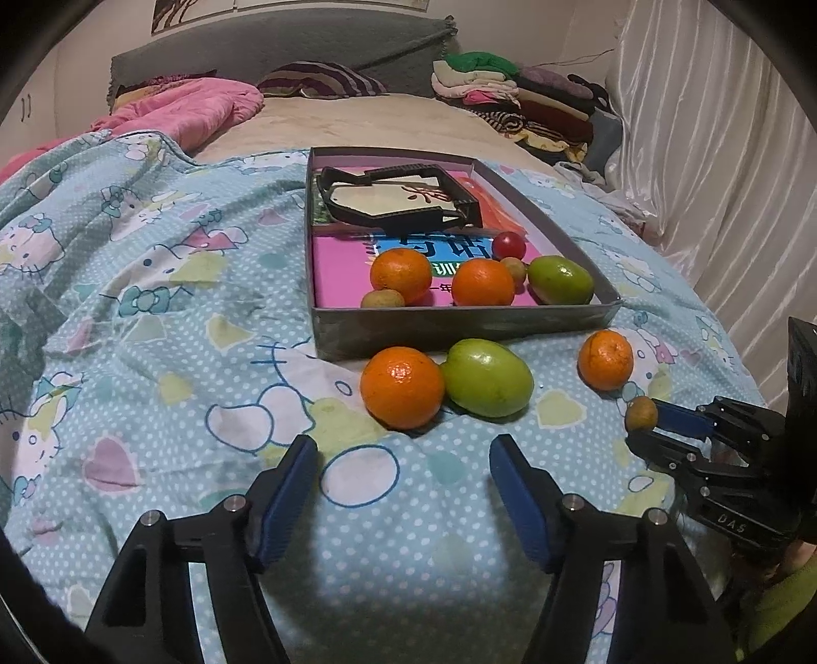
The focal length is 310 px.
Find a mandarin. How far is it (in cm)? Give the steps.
Pixel: (401, 381)
Edge pixels: (368, 362), (437, 412)
Size in the image = √((437 - 368)² + (412 - 362)²) = 85 px
Physical size ≈ 3.9 cm
Distance = focal length · physical size / size in the image = 310 · 3.9 / 85 = 14.2 cm
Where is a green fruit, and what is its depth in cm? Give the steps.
Pixel: (489, 381)
Edge pixels: (469, 410), (505, 347)
Size in the image = √((505 - 469)² + (410 - 347)²) = 73 px
Physical size ≈ 3.7 cm
Distance = focal length · physical size / size in the image = 310 · 3.7 / 73 = 15.7 cm
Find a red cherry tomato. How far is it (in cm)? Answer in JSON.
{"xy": [509, 245], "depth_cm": 23.4}
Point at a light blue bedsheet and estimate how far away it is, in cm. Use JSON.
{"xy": [160, 372], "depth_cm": 11.6}
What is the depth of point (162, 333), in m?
0.143
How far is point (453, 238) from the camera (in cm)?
25.9
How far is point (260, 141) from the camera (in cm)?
42.4
